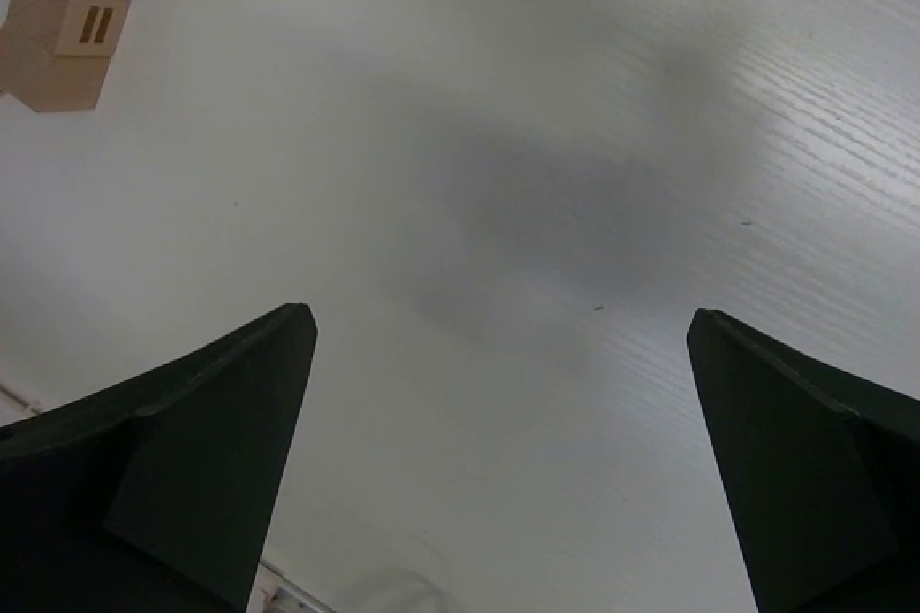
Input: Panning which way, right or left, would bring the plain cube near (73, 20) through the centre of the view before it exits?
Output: left
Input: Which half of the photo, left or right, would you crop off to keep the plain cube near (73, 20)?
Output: right
